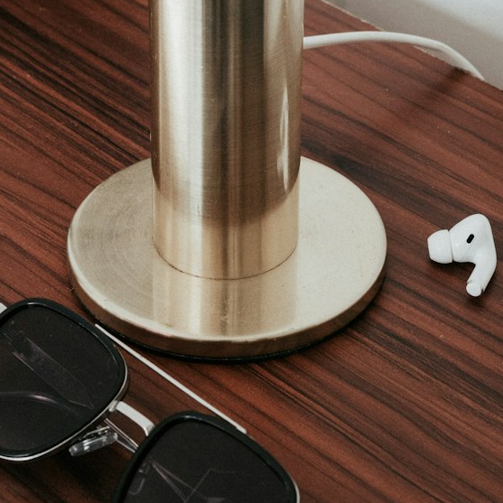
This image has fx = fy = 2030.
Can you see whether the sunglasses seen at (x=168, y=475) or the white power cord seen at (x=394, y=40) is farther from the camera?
the white power cord
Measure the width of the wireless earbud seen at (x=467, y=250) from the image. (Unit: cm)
2.2 cm
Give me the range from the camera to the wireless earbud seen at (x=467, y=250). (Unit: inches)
27.7 in
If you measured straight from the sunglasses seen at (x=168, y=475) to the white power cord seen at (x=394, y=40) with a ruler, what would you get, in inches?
9.5 in
